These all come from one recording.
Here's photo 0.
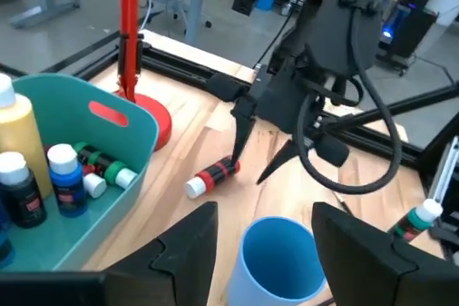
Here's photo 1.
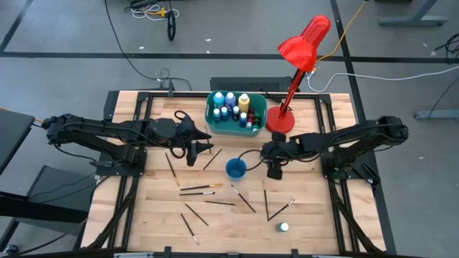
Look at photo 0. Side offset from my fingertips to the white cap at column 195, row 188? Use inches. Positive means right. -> -3.0
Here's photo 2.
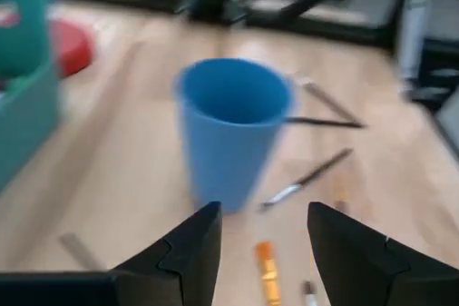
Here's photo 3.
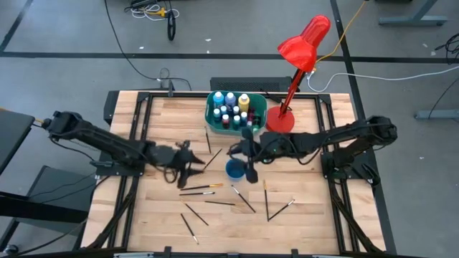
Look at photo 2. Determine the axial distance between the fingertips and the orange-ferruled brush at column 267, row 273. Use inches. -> 4.1
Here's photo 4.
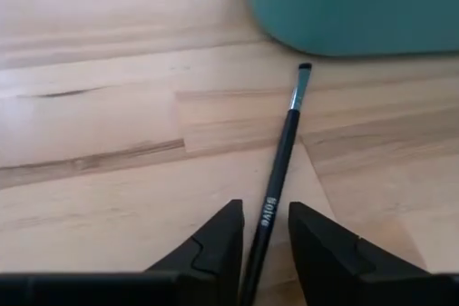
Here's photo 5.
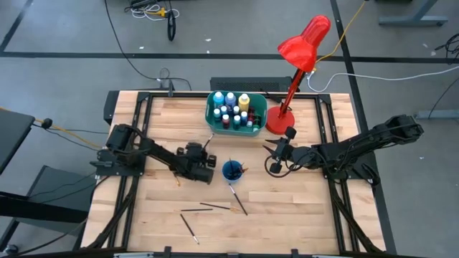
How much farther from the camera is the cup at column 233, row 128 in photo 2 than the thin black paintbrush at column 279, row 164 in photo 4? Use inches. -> 2.7
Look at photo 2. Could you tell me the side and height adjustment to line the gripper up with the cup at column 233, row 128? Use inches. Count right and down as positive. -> [-0.6, -0.6]
